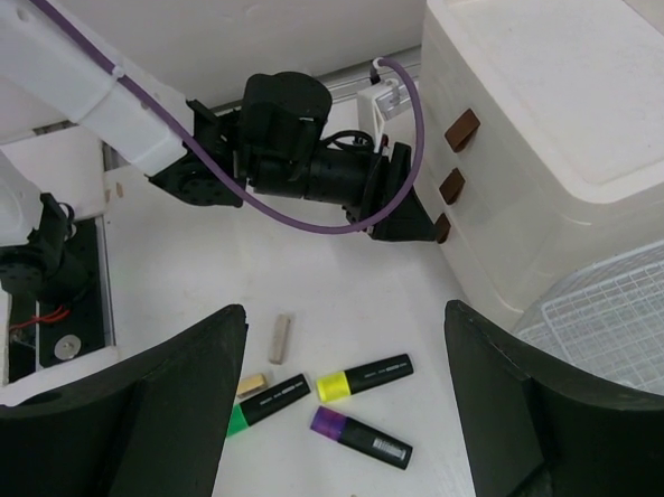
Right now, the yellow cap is 34.1cm from the gripper tips.
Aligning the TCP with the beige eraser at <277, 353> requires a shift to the left.
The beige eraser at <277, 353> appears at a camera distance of 49.6cm.
